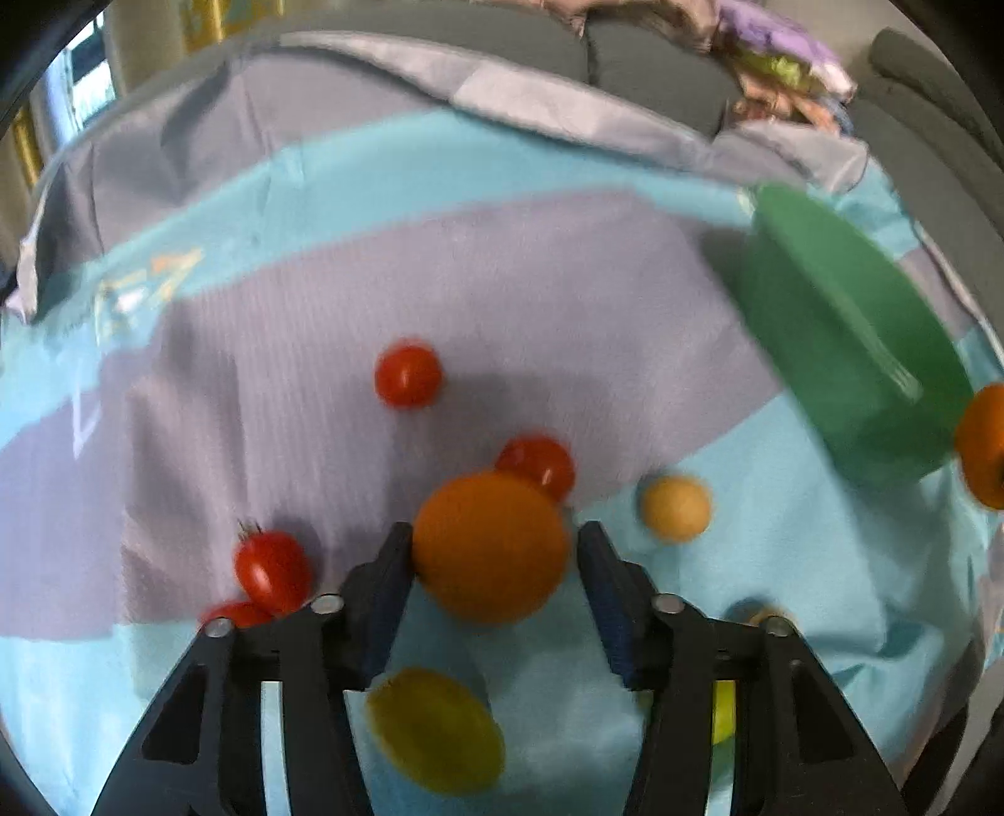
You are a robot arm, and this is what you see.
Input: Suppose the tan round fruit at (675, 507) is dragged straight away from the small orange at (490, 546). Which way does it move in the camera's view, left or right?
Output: Right.
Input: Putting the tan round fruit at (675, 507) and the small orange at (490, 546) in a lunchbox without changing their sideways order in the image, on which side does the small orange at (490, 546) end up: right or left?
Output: Left.
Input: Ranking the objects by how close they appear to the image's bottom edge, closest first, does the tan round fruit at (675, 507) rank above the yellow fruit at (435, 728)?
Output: No.
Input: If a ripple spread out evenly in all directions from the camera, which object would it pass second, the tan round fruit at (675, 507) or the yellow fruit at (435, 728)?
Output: The tan round fruit.
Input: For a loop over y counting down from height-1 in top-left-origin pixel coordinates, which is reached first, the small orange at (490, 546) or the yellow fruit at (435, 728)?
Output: The yellow fruit.
